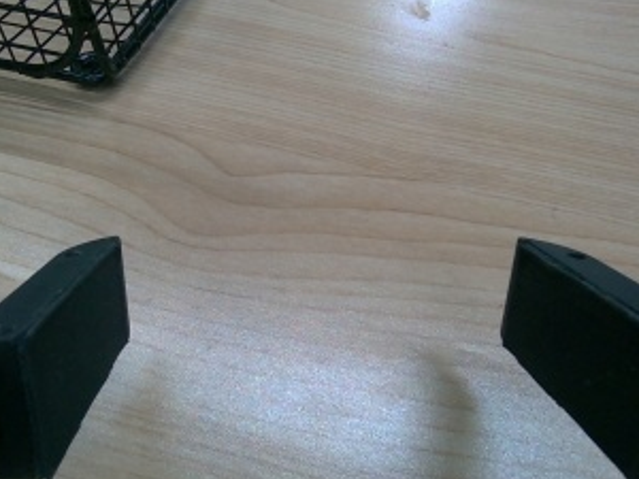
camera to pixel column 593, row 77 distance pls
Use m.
0.197
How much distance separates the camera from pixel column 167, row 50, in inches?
7.1
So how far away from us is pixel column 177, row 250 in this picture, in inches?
5.0
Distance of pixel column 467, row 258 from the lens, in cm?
13.8
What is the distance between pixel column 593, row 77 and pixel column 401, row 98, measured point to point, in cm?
8.3
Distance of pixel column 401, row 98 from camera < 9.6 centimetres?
no
